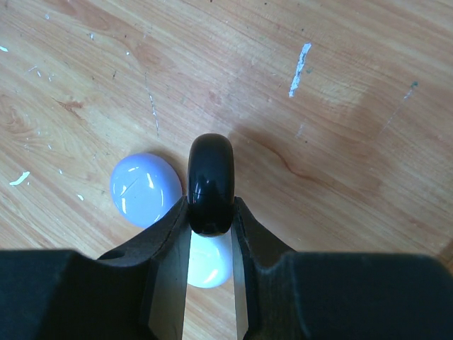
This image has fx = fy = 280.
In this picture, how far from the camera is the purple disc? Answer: It's 16.6 centimetres away.
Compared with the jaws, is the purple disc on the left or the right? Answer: left
